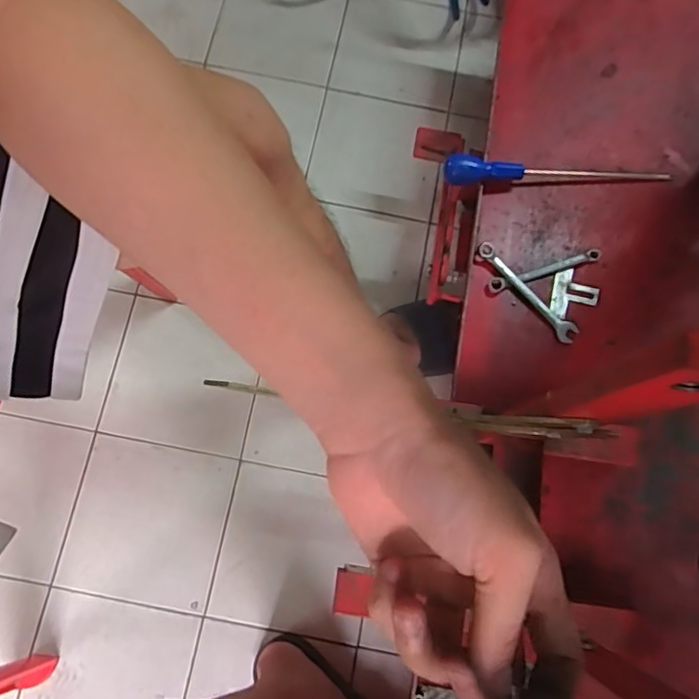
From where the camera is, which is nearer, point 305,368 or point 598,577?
point 305,368

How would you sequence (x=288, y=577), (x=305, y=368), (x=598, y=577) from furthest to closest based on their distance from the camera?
(x=288, y=577), (x=598, y=577), (x=305, y=368)

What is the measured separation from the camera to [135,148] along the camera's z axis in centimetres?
23.2

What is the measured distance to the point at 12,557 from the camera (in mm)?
720

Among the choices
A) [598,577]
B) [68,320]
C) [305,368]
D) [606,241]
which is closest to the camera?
[305,368]

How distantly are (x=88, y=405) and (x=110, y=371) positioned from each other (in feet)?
0.18

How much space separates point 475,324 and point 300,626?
0.44 metres

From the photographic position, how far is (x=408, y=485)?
0.21 meters

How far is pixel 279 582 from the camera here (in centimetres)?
73.3

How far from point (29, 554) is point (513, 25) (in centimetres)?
91.7

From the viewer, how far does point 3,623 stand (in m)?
0.70

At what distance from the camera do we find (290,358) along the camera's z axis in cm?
23.6

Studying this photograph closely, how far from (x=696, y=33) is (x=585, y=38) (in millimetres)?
153

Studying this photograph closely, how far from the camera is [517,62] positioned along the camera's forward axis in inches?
28.00

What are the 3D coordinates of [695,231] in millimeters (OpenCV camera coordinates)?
(398, -135, 650)

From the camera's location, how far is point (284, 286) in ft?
0.76

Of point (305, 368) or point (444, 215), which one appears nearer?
point (305, 368)

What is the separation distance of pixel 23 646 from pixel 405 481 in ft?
2.36

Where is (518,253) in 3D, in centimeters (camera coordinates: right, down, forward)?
(19.6, -11.1, 65.5)

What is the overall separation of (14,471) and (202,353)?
0.28m

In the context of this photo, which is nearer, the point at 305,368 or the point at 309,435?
the point at 305,368

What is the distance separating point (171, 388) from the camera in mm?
794

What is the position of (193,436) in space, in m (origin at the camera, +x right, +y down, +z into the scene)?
(-0.214, 0.119, 0.774)
